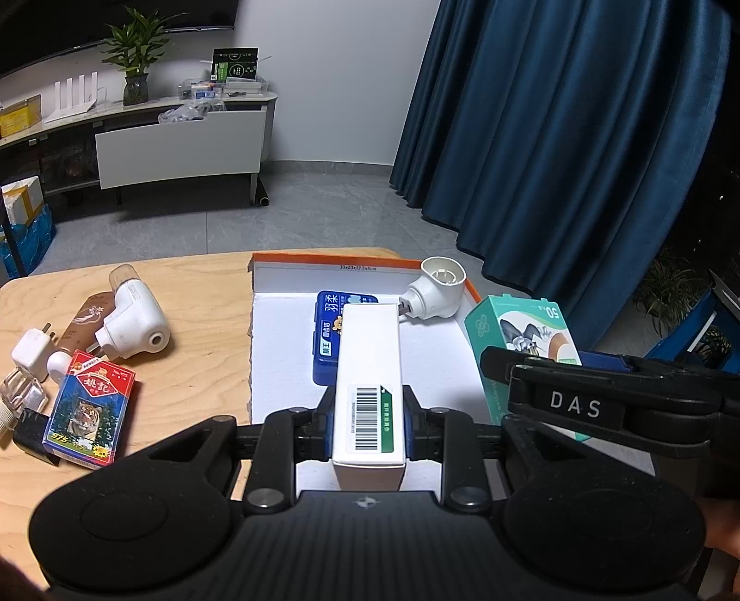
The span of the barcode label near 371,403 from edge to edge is 1.4 centimetres.
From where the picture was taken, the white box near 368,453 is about 10.5 centimetres away.
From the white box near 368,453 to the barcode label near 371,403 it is 2.0 centimetres.
